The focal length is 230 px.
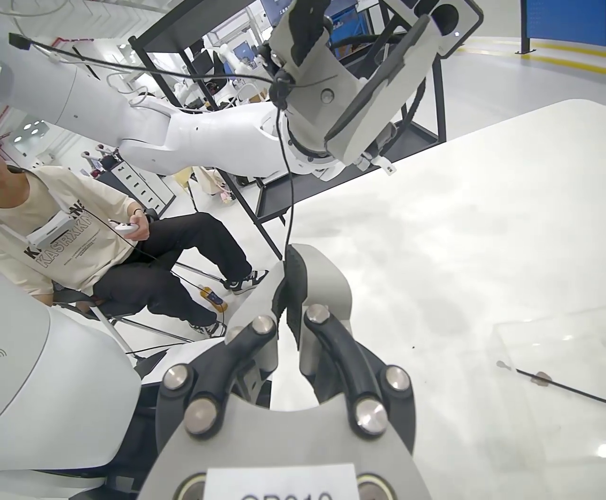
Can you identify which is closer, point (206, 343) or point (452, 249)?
point (452, 249)

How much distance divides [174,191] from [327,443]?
3.811m

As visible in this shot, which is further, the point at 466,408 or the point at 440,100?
the point at 440,100

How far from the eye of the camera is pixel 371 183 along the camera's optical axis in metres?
0.437

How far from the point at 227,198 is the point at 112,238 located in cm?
144.2

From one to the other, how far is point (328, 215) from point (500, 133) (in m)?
0.342

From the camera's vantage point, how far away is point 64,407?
0.818 feet

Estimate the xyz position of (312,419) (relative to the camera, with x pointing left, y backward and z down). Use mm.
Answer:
(-4, -58, 44)

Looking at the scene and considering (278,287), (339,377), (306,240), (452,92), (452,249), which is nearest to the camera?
(339,377)

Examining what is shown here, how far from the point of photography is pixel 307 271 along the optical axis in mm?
93

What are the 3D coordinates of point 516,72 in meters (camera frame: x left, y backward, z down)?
(-2.047, -1.791, -1.662)

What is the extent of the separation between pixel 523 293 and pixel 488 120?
1.955 meters

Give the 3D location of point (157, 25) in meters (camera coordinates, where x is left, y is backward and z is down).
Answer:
(0.375, -0.548, -0.616)

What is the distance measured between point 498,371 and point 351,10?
501.2 centimetres

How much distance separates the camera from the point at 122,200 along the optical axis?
90.3 cm

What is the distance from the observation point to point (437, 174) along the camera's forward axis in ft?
1.210

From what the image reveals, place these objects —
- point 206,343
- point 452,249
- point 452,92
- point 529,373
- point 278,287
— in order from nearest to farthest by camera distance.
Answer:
point 278,287 < point 529,373 < point 452,249 < point 206,343 < point 452,92

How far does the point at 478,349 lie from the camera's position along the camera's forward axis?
0.192 metres

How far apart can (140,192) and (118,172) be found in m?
0.315

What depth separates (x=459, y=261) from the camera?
0.253m

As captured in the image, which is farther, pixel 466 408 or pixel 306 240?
pixel 306 240

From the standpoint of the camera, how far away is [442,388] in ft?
0.611

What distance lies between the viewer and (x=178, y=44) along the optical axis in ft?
2.187
